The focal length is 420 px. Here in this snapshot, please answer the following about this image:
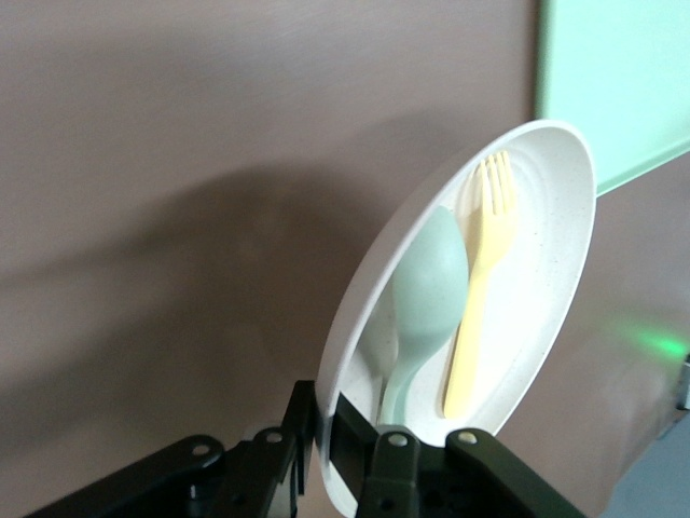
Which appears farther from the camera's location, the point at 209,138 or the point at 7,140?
the point at 209,138

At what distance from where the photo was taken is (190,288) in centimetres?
22.1

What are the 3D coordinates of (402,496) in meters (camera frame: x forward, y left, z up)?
(0.087, -0.011, -0.049)

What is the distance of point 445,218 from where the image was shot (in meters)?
0.17

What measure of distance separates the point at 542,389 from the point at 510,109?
1.107ft

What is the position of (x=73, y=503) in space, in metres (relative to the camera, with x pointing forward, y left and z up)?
(0.089, 0.059, -0.051)

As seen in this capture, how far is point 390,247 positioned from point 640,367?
744mm

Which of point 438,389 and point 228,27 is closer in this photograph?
point 228,27

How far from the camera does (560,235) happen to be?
22.3 cm

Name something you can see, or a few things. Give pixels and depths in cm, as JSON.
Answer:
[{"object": "fork", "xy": [479, 290], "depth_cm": 21.2}, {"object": "plate", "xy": [539, 290], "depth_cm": 24.2}, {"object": "spoon", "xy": [428, 290], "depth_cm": 16.7}]

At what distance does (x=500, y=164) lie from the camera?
0.18 meters

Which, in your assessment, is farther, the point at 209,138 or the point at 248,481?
the point at 209,138

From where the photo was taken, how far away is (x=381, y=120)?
0.845 ft

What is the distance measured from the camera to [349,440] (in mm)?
123

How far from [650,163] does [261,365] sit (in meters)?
0.48

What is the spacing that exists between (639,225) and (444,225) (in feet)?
1.57

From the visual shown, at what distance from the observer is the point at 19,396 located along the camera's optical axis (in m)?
0.19

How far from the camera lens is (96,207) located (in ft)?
0.61
